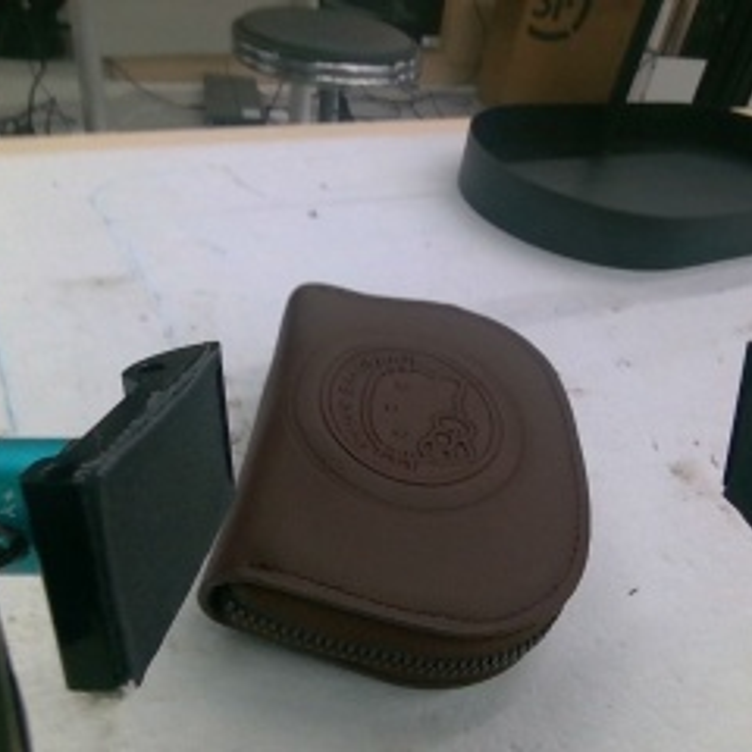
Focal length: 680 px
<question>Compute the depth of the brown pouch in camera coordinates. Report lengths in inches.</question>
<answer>Roughly 6.3 in.</answer>
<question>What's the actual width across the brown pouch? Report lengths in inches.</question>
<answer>Roughly 3.3 in.</answer>
